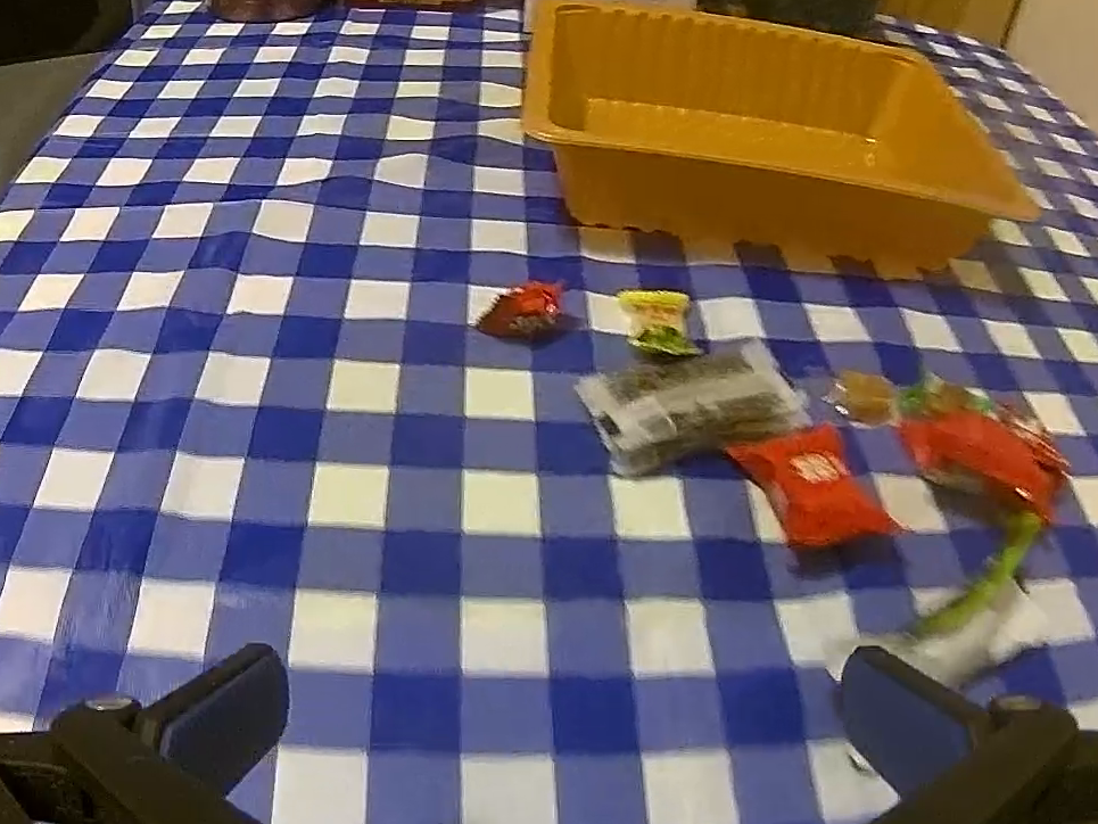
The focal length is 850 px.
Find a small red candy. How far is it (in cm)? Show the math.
Pixel: (523, 310)
Opposite edges: (485, 311), (562, 311)
Span in pixels = 562 - 485 = 77 px
Actual span ≈ 3.4 cm
Depth = focal length · actual span / span in pixels = 850 · 3.4 / 77 = 37.5 cm
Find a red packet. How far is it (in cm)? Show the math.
Pixel: (811, 486)
Opposite edges: (775, 513), (849, 466)
Span in pixels = √((849 - 775)² + (513 - 466)²) = 88 px
Actual span ≈ 3.3 cm
Depth = focal length · actual span / span in pixels = 850 · 3.3 / 88 = 31.9 cm
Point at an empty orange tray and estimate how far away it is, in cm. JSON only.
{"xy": [772, 120], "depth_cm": 54.8}
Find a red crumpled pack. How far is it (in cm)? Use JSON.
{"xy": [982, 446], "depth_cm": 29.7}
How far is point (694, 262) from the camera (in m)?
0.426
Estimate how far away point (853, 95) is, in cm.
53.5
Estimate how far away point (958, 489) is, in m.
0.337
